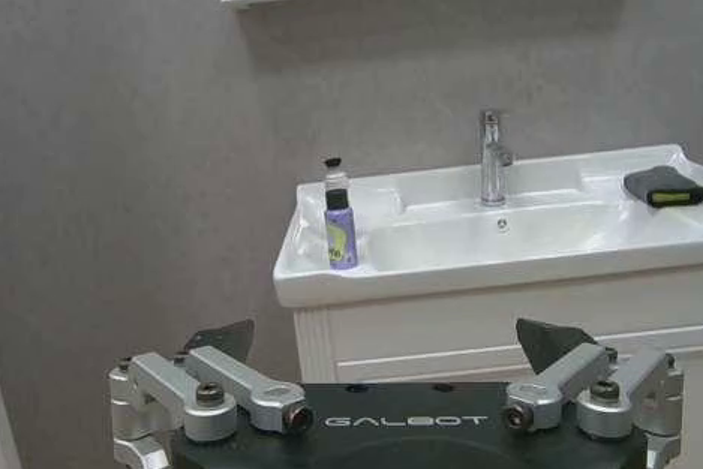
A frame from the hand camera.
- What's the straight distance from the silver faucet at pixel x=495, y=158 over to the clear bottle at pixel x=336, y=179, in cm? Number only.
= 35.2
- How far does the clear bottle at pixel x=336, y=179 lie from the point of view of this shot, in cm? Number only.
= 98.5
